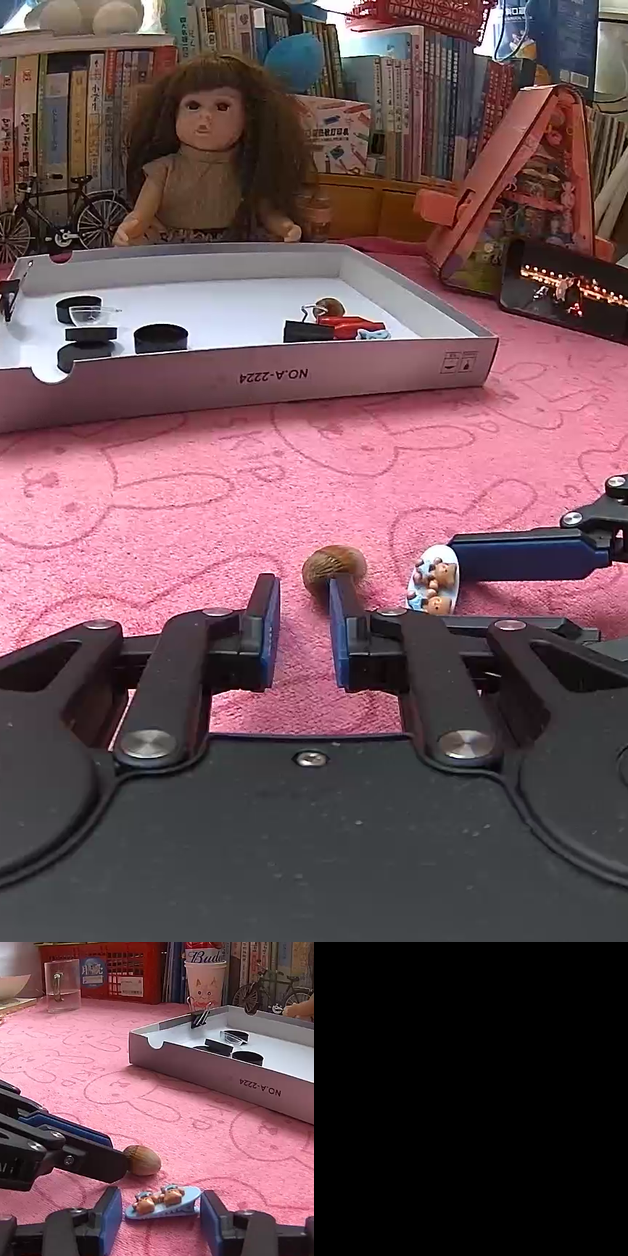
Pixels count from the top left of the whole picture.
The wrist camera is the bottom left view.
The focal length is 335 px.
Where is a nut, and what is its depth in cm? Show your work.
Location: (144, 1160)
Edge pixels: (142, 1145), (142, 1176)
Span in the image = 1176 - 1145 = 31 px
Real span: about 1.8 cm
Distance = focal length * real span / span in the image = 335 * 1.8 / 31 = 19.5 cm
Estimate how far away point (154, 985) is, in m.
0.666
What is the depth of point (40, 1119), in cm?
17.0
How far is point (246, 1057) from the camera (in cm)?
35.3
